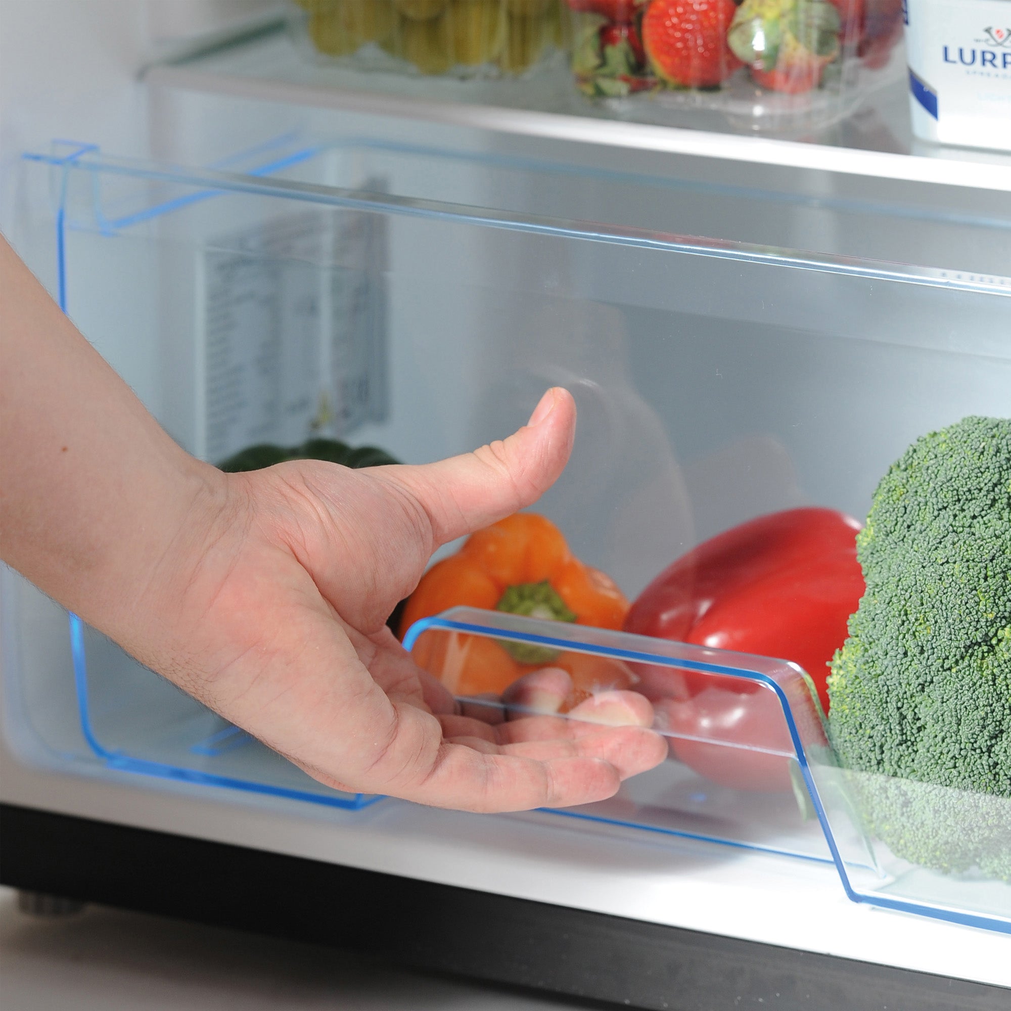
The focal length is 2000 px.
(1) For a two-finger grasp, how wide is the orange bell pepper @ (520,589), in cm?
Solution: The orange bell pepper @ (520,589): about 7.5cm.
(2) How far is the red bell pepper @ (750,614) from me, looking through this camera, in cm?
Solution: Close to 65.7cm.
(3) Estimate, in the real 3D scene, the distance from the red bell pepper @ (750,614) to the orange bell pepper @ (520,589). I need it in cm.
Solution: roughly 8.3cm
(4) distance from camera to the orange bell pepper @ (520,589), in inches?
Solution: Approximately 27.2in.
